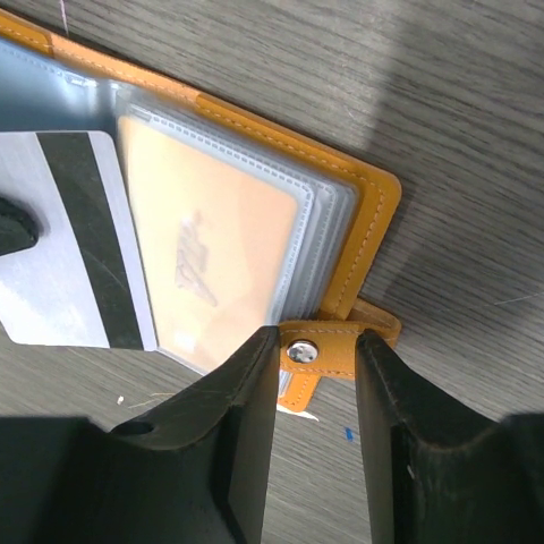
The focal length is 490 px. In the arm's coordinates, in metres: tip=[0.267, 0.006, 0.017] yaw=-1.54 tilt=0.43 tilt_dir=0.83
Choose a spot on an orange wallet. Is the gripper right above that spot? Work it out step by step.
Orange wallet: pixel (348, 314)
Going straight down, the gripper lands at: (314, 337)
Error right in the picture ≈ 0.010 m
Error up in the picture ≈ 0.009 m
Picture right, in the arm's axes = (cos(yaw), sin(yaw)) = (cos(-1.54), sin(-1.54)) = (0.031, -1.000)
Picture up, in the arm's axes = (-sin(yaw), cos(yaw)) = (1.000, 0.031)
Move = error right × picture right + error up × picture up = 0.010 × (0.031, -1.000) + 0.009 × (1.000, 0.031) = (0.009, -0.010) m
Target = tip + move = (0.267, 0.006) + (0.009, -0.010) = (0.276, -0.004) m
Distance to move = √(0.009² + (-0.010)²) = 0.013 m
Lined up (within 0.02 m)? 0.013 < 0.02, so yes
